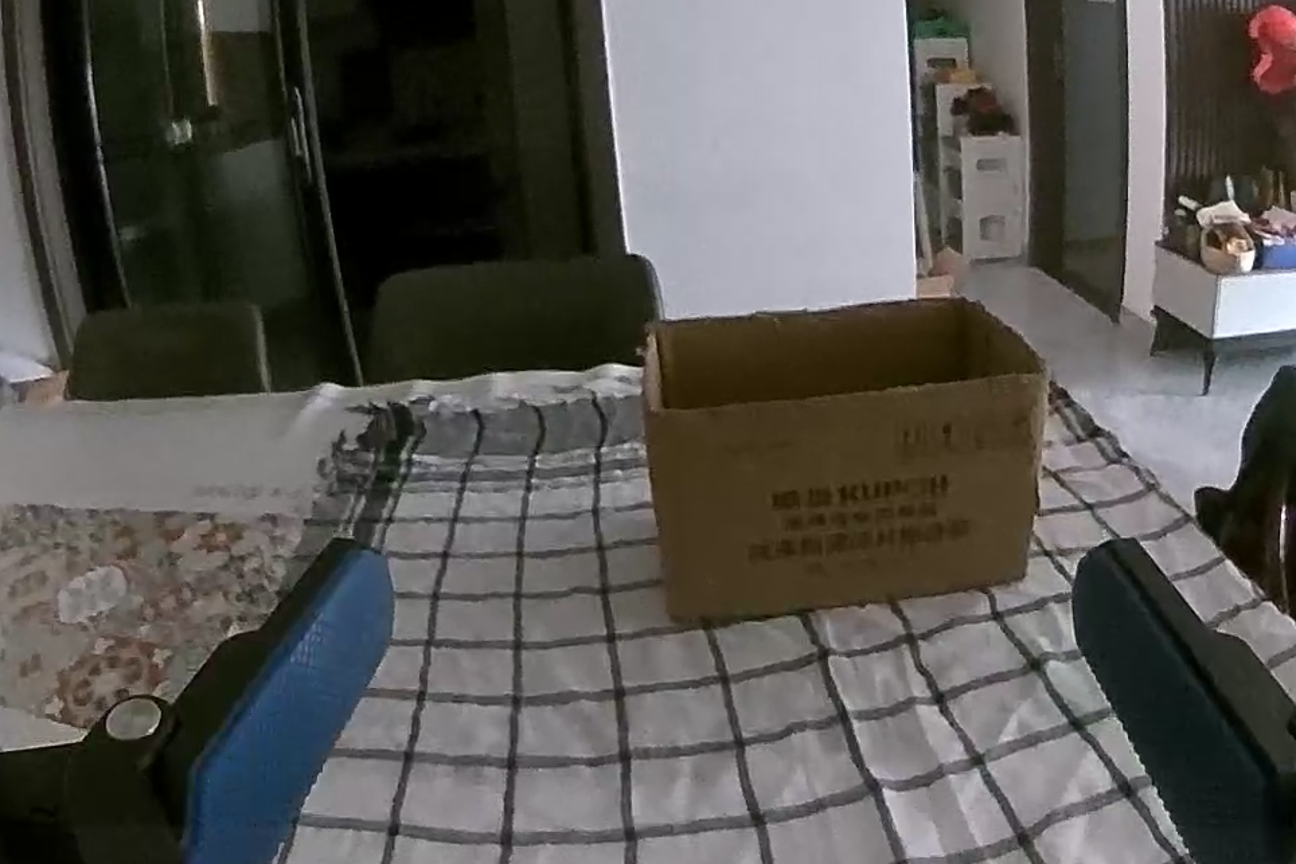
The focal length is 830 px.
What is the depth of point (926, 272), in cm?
221.1
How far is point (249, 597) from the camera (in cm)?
51.9
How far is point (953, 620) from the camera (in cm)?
47.1
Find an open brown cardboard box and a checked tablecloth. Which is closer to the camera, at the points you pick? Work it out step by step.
Open brown cardboard box: pixel (844, 487), depth ~ 46.2 cm
Checked tablecloth: pixel (690, 809), depth ~ 34.9 cm
Depths: 34.9 < 46.2
Closer to the camera: checked tablecloth
